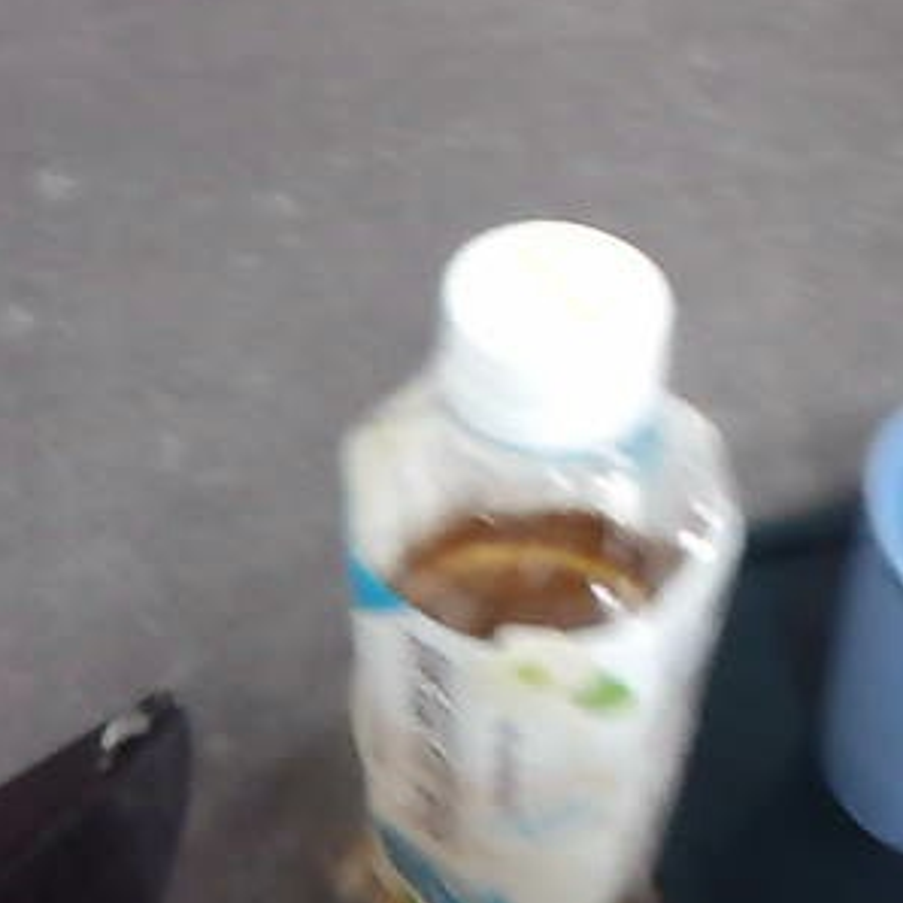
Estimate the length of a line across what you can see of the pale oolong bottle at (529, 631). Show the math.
True span ≈ 5.8 cm
Opposite edges: (355, 637), (716, 625)
Apparent span = sqrt((716 - 355)^2 + (637 - 625)^2) = 361 px
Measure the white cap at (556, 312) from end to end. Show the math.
True span ≈ 3.3 cm
Opposite edges: (546, 448), (563, 221)
Apparent span = sqrt((563 - 546)^2 + (448 - 221)^2) = 228 px
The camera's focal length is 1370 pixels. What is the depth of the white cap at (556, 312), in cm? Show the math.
Depth = focal length * true span / apparent span = 1370 * 3.3 / 228 = 19.8 cm
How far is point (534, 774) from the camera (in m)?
0.21
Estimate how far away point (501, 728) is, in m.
0.20
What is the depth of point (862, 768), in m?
0.34
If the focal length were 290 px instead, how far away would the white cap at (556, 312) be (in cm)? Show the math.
Depth = focal length * true span / apparent span = 290 * 3.3 / 228 = 4.2 cm
